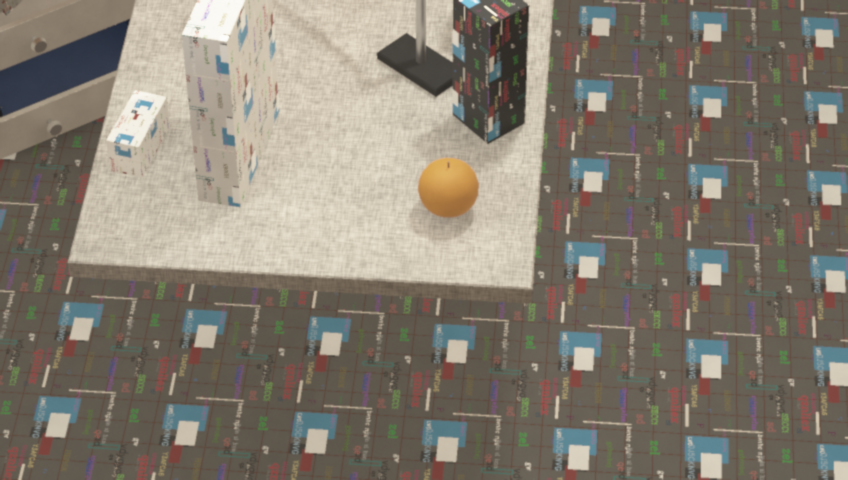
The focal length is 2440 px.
Question: the spot at pixel x=482, y=66 further from lens than the spot at pixel x=831, y=157
[a] Yes
[b] No
Answer: [b] No

Question: I need to know which of the spot at pixel x=666, y=116 and the spot at pixel x=176, y=87 is farther from the camera.
[a] the spot at pixel x=666, y=116
[b] the spot at pixel x=176, y=87
Answer: [a] the spot at pixel x=666, y=116

Question: the box near x=230, y=93 or the spot at pixel x=549, y=131 nearer to camera
[a] the box near x=230, y=93
[b] the spot at pixel x=549, y=131
Answer: [a] the box near x=230, y=93

Question: Estimate the distance between the camera and the spot at pixel x=464, y=41.
[a] 1.0 m
[b] 3.2 m
[c] 1.8 m
[d] 5.7 m
Answer: [b] 3.2 m

Question: Need depth of the spot at pixel x=194, y=139 from the camera.
[a] 2.0 m
[b] 3.1 m
Answer: [b] 3.1 m

Question: Distance between the box near x=230, y=93 and the spot at pixel x=194, y=139 please
[a] 0.2 m
[b] 0.1 m
[c] 0.3 m
Answer: [b] 0.1 m

